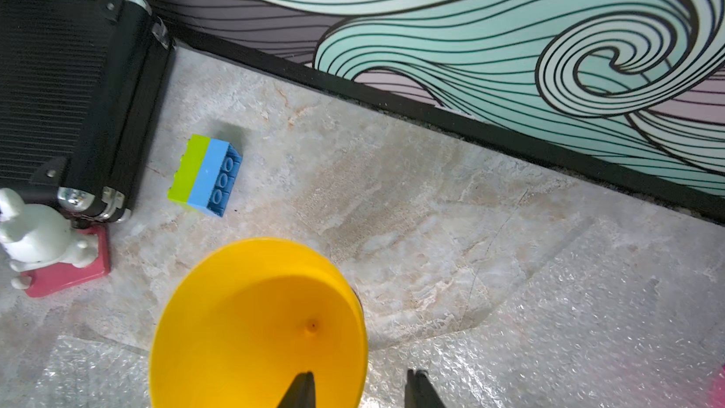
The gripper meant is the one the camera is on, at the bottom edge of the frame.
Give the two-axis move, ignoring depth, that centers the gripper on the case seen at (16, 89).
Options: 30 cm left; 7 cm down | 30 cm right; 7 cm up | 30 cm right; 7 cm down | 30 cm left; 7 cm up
30 cm left; 7 cm up
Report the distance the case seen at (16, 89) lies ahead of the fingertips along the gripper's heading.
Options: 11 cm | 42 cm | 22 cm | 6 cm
22 cm
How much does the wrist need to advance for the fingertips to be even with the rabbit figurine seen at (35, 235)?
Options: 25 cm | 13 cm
13 cm
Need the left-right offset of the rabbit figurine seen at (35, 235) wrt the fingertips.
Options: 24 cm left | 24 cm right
24 cm left
